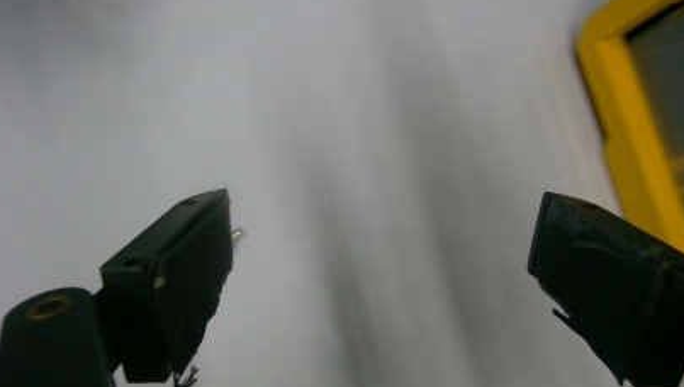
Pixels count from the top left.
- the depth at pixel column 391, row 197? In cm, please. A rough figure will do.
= 21
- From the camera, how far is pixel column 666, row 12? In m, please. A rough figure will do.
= 0.18
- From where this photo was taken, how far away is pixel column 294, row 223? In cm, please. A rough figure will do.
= 20
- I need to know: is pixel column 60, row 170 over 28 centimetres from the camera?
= No.
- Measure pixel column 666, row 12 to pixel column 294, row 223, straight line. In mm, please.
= 218
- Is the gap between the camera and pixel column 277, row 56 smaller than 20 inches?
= Yes.
